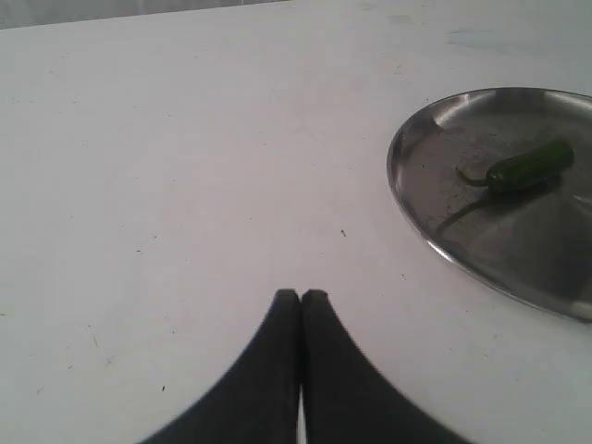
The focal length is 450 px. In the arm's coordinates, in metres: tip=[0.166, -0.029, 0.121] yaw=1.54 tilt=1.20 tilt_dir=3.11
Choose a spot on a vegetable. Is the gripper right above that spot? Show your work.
Vegetable: at (529, 165)
Going straight down, the gripper lands: below the picture
Offset right in the picture ≈ 0.166 m
Offset up in the picture ≈ 0.194 m
Picture right, in the arm's axes = (cos(yaw), sin(yaw)) = (cos(1.54), sin(1.54)) = (0.031, 1.000)
Picture up, in the arm's axes = (-sin(yaw), cos(yaw)) = (-1.000, 0.031)
Move = offset right × picture right + offset up × picture up = 0.166 × (0.031, 1.000) + 0.194 × (-1.000, 0.031) = (-0.189, 0.172) m
Goal = tip + move = (0.166, -0.029) + (-0.189, 0.172) = (-0.023, 0.143) m
Distance to move = √((-0.189)² + 0.172²) = 0.256 m
Lined up (within 0.02 m)? 0.256 ≥ 0.02, so no
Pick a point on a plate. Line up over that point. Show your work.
Plate: at (462, 236)
Going straight down, the gripper lands: below the picture
Offset right in the picture ≈ 0.111 m
Offset up in the picture ≈ 0.143 m
Picture right, in the arm's axes = (cos(yaw), sin(yaw)) = (cos(1.54), sin(1.54)) = (0.031, 1.000)
Picture up, in the arm's axes = (-sin(yaw), cos(yaw)) = (-1.000, 0.031)
Move = offset right × picture right + offset up × picture up = 0.111 × (0.031, 1.000) + 0.143 × (-1.000, 0.031) = (-0.140, 0.115) m
Goal = tip + move = (0.166, -0.029) + (-0.140, 0.115) = (0.026, 0.086) m
Distance to move = √((-0.140)² + 0.115²) = 0.181 m
Lined up already (within 0.02 m)? 0.181 ≥ 0.02, so no
